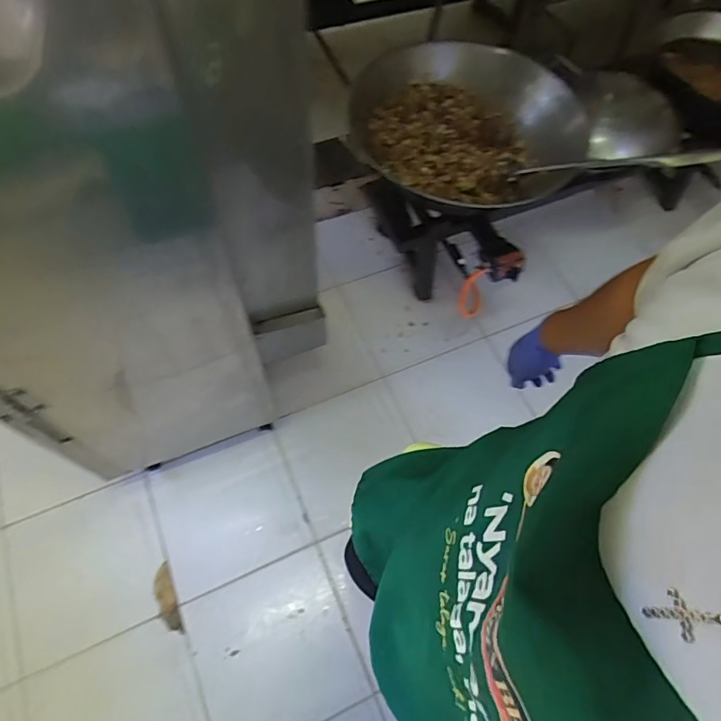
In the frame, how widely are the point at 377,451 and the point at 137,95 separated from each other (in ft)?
4.10

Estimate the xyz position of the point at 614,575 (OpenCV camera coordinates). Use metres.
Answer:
(0.131, 0.111, 0.253)

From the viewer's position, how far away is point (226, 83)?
4.100 feet

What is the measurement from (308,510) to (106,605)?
0.58 meters

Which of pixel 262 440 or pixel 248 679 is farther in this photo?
pixel 262 440

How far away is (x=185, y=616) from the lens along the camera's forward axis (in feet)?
4.25

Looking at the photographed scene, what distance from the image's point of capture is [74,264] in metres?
1.95

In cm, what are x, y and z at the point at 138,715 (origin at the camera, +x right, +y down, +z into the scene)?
(-54.4, 87.0, 120.5)

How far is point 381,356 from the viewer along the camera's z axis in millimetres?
1643

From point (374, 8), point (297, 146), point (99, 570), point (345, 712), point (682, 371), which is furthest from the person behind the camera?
point (374, 8)

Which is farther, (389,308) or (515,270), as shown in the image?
(389,308)

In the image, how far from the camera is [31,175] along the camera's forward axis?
1.89m

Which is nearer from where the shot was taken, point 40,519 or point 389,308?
point 40,519

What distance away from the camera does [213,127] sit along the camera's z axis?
55.50 inches

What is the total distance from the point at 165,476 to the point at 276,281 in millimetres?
696

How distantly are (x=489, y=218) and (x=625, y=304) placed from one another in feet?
3.07

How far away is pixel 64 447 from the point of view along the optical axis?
3.522 ft

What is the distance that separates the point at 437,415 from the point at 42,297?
1.80m

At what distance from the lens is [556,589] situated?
24.6 centimetres

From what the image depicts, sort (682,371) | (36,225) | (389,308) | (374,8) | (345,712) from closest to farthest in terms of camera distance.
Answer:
(682,371), (345,712), (389,308), (36,225), (374,8)

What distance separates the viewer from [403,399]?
5.205ft

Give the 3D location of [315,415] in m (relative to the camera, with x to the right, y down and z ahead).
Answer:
(-0.143, 0.173, 1.549)

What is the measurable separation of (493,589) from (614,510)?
10.7 centimetres
